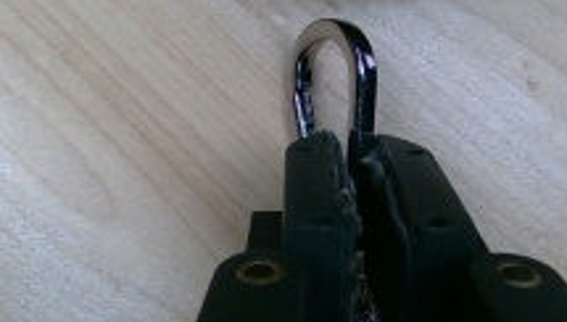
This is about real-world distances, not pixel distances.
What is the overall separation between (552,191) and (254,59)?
0.071 metres

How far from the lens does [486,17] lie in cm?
12.2

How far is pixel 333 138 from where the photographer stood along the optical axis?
0.350 ft

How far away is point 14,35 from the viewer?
112mm

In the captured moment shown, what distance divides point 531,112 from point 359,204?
0.171 feet

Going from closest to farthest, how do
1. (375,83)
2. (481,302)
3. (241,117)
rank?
(481,302), (375,83), (241,117)

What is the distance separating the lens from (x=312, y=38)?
0.115m

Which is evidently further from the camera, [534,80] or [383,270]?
[534,80]

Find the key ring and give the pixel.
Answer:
[336,75]

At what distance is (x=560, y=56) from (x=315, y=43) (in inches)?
2.19

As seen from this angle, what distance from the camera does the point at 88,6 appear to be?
0.113m

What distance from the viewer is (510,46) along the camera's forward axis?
0.404ft

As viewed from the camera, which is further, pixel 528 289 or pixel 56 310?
pixel 56 310

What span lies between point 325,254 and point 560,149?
0.243ft

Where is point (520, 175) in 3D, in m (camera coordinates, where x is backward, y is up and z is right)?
(-0.124, -0.003, 0.052)

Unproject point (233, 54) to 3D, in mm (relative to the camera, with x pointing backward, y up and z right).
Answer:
(-117, 22, -10)

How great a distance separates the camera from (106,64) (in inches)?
4.48

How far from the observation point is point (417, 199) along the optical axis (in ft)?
0.270
